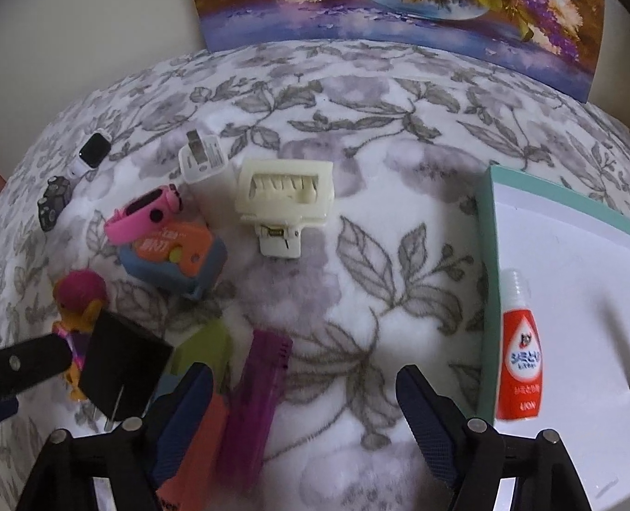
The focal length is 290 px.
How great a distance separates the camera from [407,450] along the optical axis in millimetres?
103

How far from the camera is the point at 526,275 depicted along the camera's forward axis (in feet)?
0.438

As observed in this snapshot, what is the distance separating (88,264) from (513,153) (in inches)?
13.82

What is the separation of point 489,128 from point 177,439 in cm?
28.7

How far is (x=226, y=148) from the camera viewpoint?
0.678 ft

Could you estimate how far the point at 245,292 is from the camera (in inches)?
5.83

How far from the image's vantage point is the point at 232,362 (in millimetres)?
131

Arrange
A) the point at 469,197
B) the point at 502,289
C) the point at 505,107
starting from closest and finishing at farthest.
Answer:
the point at 502,289
the point at 469,197
the point at 505,107

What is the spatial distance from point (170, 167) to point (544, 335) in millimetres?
288

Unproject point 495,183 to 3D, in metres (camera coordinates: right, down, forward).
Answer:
(0.111, -0.047, 0.147)

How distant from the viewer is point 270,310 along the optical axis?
142mm

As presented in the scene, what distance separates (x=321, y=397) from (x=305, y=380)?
0.012 meters

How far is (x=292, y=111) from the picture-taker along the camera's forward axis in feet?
0.720

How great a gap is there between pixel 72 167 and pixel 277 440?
1.085 feet

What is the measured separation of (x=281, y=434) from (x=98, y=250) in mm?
191

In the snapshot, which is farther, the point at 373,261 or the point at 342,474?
the point at 373,261

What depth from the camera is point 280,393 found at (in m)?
0.122

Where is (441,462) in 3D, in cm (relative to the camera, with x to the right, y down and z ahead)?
(3.5, 5.4, 5.6)

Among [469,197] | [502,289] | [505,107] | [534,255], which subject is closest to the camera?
[502,289]

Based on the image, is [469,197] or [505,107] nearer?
[469,197]

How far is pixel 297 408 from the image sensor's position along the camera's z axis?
0.118m

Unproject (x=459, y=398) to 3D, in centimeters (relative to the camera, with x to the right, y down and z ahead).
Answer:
(7.1, 6.6, 11.2)

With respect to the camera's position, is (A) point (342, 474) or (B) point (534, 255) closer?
(A) point (342, 474)
